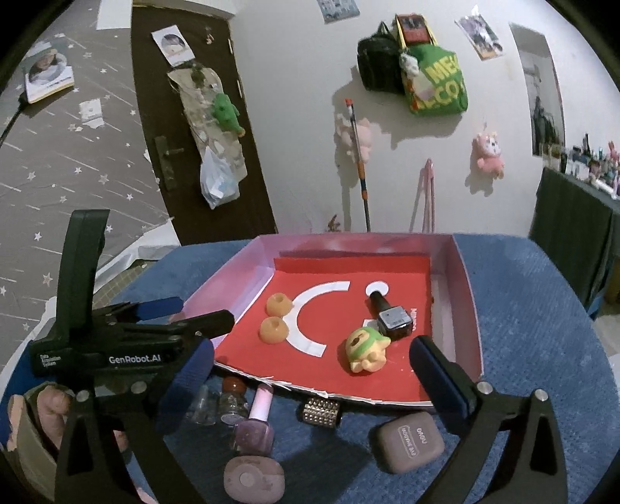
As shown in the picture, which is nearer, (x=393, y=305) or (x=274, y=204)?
(x=393, y=305)

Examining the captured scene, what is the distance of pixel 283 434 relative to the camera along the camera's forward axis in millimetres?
179

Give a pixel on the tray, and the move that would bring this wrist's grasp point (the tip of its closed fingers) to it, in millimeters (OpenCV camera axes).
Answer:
(463,295), offset (156, -10, 78)

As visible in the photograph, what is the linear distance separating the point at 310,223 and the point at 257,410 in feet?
4.934

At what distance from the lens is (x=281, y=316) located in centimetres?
31.9

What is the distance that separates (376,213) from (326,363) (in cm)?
131.0

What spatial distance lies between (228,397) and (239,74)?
1.725m

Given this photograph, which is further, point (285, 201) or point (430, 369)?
point (285, 201)

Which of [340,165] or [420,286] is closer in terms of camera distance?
[420,286]

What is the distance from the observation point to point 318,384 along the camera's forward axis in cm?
22.0

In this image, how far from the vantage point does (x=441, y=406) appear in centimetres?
7.0

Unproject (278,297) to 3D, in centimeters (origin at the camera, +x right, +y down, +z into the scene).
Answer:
(-4.6, 3.9, 33.3)

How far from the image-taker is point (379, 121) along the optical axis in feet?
3.535

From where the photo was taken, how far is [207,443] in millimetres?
173

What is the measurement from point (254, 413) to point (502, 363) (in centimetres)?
25.7

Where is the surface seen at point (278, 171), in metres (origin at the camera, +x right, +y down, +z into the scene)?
(-0.215, -0.651, 1.477)

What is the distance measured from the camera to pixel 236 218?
131.1 centimetres

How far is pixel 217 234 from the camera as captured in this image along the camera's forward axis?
1.168m

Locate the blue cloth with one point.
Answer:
(523, 310)
